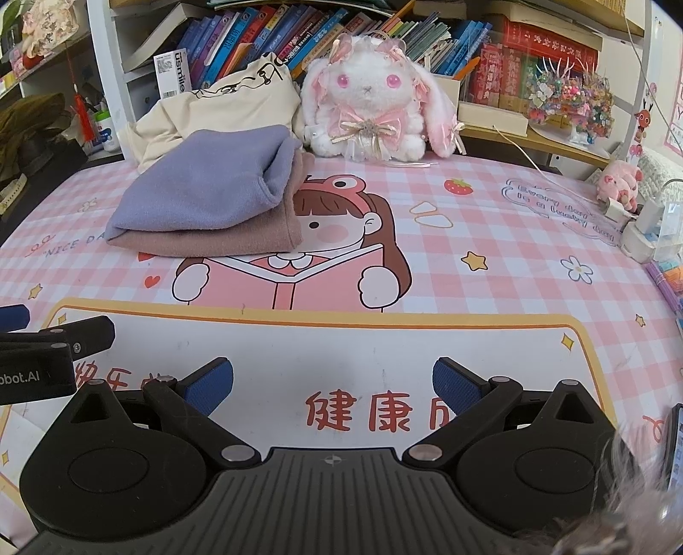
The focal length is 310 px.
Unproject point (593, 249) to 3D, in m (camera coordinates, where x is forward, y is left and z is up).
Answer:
(0.279, -0.311, 0.042)

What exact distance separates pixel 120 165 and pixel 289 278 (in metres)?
0.48

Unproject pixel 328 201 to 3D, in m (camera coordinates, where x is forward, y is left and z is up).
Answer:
(0.335, 0.001, 0.089)

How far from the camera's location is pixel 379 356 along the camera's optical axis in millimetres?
206

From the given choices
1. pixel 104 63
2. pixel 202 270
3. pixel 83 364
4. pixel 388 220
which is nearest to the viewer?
pixel 83 364

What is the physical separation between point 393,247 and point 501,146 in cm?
33.3

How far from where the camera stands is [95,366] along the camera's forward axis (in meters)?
0.20

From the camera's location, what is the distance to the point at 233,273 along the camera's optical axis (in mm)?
264

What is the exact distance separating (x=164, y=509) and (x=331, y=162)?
0.42 meters

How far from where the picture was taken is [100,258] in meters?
0.29

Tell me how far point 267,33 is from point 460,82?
321 mm

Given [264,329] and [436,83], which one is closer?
[264,329]

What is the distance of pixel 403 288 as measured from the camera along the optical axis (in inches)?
9.71

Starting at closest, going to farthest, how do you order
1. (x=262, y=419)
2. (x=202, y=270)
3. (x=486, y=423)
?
1. (x=486, y=423)
2. (x=262, y=419)
3. (x=202, y=270)

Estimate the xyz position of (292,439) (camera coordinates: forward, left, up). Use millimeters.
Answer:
(167, 21, -88)

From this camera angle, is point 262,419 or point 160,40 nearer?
point 262,419

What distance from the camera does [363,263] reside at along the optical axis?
0.27 m

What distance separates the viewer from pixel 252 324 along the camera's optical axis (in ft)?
0.74

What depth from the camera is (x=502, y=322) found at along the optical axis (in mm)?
219

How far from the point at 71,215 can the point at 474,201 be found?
1.882ft

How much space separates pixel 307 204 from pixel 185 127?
0.27 meters

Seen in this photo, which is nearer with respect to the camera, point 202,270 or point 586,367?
point 586,367

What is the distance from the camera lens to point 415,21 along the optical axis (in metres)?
0.37
